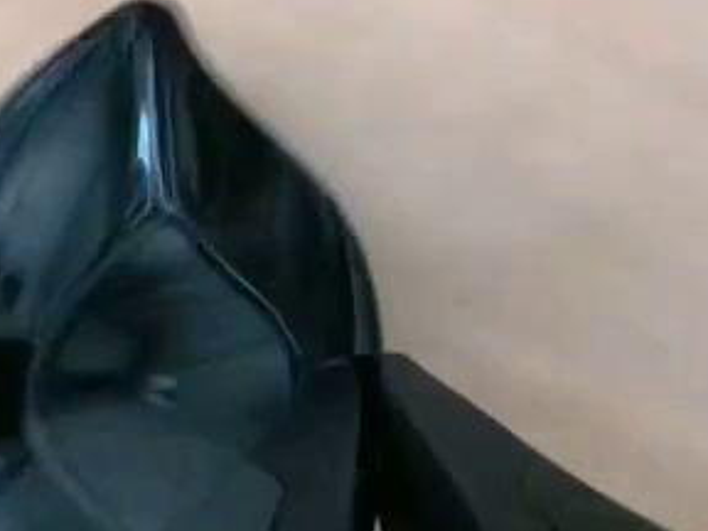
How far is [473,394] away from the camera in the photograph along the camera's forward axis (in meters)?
0.123

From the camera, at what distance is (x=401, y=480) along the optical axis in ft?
0.282

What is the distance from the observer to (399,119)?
0.419 feet

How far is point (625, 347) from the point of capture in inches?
4.74

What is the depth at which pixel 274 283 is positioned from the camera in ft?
0.385

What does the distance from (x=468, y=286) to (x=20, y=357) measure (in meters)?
0.070

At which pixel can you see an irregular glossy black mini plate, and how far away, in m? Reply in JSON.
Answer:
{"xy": [106, 298], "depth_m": 0.119}

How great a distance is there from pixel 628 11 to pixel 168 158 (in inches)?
2.88

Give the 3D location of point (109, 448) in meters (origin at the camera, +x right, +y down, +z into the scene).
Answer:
(-0.037, 0.028, 0.118)

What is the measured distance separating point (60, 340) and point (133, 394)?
0.015m

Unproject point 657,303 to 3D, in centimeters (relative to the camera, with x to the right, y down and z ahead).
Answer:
(4.4, 0.5, 12.0)

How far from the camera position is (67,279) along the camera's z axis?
12.0 centimetres

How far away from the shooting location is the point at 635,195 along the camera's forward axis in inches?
4.78

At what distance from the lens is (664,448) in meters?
0.119
